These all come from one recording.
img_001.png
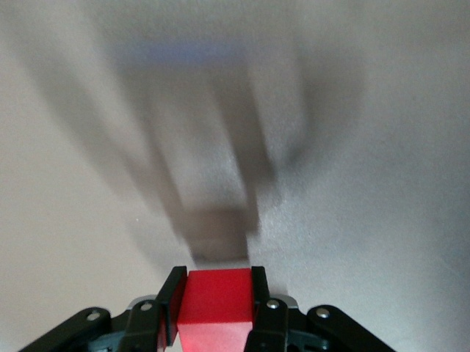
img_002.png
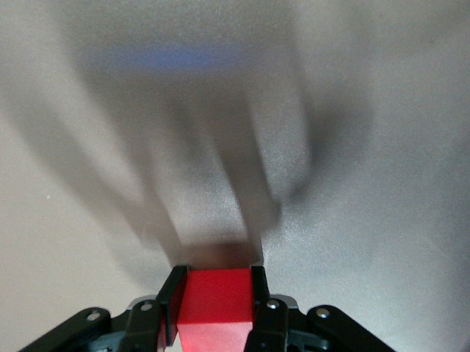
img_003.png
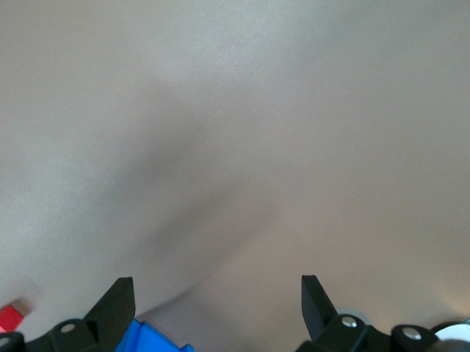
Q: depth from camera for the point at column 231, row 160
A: 43.5 centimeters
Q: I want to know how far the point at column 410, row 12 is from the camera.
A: 39.1 centimeters
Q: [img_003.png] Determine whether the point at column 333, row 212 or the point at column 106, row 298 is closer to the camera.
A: the point at column 106, row 298
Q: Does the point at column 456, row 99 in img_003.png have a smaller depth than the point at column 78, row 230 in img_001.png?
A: no
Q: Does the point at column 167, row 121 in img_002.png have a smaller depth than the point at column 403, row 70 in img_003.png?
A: yes
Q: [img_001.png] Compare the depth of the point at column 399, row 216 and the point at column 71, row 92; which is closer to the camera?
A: the point at column 71, row 92
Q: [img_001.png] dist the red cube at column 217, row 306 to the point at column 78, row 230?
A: 9.9 centimeters
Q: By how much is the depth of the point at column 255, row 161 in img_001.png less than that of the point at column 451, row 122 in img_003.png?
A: 30.8 centimeters
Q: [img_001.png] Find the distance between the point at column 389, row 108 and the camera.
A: 13.0 centimeters
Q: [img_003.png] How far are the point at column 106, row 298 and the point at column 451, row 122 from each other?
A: 53.8 centimeters
